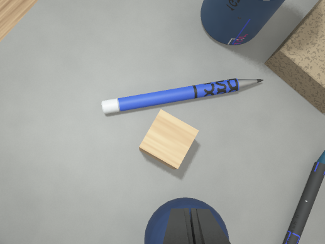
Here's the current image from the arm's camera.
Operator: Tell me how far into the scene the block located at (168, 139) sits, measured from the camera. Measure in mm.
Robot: 204
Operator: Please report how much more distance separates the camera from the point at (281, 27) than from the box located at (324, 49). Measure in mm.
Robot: 34
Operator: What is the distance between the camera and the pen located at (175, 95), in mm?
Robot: 230
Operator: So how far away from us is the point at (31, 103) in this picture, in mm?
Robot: 232
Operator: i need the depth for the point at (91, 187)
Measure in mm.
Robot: 224
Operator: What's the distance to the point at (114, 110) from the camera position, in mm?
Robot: 227
